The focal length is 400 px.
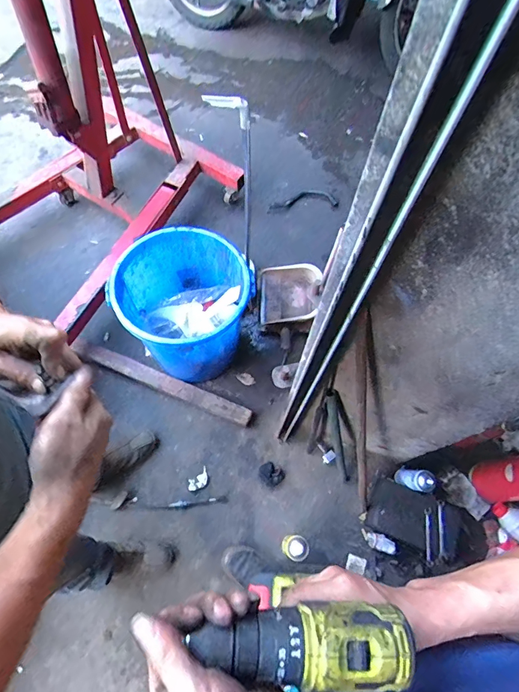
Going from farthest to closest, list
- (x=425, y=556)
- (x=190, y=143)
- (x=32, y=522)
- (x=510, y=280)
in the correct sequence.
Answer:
(x=190, y=143), (x=425, y=556), (x=510, y=280), (x=32, y=522)

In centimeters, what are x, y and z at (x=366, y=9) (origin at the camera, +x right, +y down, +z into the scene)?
(46.7, -146.7, 176.0)

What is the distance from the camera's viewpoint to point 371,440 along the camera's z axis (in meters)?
1.272

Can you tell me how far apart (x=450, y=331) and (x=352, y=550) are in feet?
3.305

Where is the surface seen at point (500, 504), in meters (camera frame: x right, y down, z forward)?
(0.853, 0.562, 1.429)

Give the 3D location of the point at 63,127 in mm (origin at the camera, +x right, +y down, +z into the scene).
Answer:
(-638, -712, 1313)

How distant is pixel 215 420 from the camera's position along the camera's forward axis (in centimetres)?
148.4

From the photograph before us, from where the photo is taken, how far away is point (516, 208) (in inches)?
16.46

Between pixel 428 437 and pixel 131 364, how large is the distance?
1055 mm

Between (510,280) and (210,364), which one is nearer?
(510,280)

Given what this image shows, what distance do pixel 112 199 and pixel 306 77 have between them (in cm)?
120.1

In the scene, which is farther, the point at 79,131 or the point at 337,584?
the point at 79,131

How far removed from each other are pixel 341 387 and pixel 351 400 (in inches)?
2.12

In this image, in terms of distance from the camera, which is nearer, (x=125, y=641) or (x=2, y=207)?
(x=125, y=641)

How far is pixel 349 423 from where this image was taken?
3.768 ft

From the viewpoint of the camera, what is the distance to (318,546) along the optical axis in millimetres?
1343

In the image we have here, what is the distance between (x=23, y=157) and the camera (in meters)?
1.989

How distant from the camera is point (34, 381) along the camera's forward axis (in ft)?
1.284

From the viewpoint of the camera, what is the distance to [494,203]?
0.421 m

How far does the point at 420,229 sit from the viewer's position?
0.488 metres

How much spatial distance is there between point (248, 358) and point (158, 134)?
3.404 ft

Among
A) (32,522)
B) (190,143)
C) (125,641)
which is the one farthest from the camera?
(190,143)

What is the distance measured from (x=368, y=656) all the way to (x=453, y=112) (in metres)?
0.400
